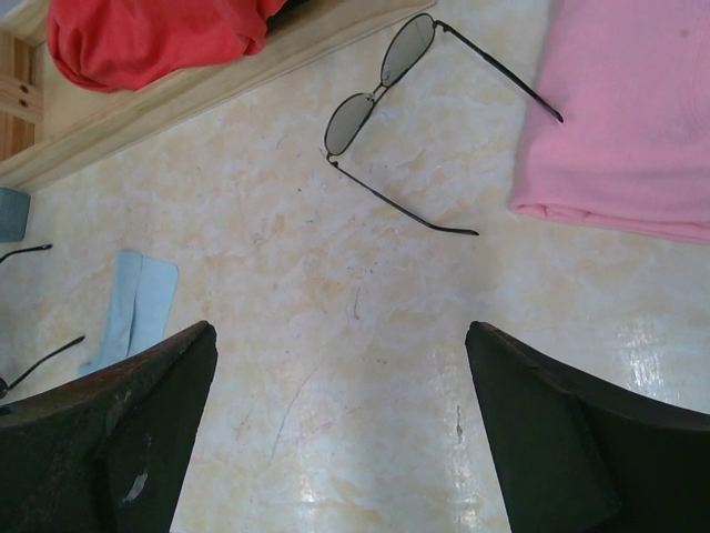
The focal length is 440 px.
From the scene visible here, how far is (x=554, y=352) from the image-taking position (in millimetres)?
304

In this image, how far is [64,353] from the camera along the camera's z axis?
19.84 inches

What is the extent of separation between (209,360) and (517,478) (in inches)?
3.79

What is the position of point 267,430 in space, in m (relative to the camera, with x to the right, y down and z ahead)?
(-0.077, 0.142, 0.384)

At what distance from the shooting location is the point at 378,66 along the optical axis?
0.396 meters

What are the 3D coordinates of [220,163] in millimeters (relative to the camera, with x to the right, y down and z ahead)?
(-141, -111, 454)

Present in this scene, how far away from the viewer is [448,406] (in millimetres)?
327

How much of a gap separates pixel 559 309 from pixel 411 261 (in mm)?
116

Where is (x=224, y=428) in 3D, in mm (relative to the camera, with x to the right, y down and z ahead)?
(-121, 147, 402)

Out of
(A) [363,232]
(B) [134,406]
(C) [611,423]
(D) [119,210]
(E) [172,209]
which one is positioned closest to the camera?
(C) [611,423]

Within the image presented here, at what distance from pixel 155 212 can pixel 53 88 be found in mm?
287

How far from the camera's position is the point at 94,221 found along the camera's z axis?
1.702 feet

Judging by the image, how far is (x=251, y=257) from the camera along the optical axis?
42.0 cm

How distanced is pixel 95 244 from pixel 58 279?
7.3 centimetres

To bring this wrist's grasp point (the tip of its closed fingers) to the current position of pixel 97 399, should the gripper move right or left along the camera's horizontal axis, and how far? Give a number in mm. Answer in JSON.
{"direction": "left", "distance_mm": 45}

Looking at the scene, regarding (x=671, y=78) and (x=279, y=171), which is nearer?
(x=671, y=78)

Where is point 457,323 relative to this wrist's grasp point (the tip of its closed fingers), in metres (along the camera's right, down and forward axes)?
(0.082, 0.021, 0.184)

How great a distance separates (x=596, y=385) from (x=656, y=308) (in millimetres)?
245

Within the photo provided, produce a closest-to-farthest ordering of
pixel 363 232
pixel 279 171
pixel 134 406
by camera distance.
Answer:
pixel 134 406
pixel 363 232
pixel 279 171

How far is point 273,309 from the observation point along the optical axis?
0.401 metres

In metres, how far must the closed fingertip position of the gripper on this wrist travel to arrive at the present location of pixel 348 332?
0.221

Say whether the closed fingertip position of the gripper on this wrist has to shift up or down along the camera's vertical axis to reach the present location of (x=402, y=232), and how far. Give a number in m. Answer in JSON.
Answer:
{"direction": "up", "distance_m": 0.051}

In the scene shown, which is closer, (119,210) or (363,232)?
(363,232)

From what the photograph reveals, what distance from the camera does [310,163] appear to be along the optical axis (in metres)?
0.409

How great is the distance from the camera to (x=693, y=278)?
0.914 ft

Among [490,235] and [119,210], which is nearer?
[490,235]

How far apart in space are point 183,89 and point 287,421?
1.117 ft
